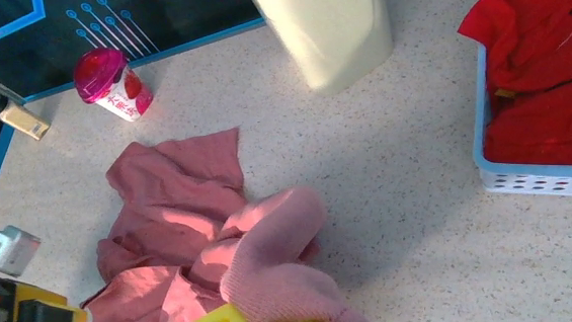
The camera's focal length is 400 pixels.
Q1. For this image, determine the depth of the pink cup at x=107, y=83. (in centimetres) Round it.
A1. 59 cm

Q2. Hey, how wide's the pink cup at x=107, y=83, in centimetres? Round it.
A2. 8 cm

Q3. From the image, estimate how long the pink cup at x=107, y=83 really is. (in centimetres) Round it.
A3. 13 cm

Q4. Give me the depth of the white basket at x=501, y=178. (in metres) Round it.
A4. 0.35 m

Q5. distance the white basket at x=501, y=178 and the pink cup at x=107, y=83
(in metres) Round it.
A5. 0.52 m

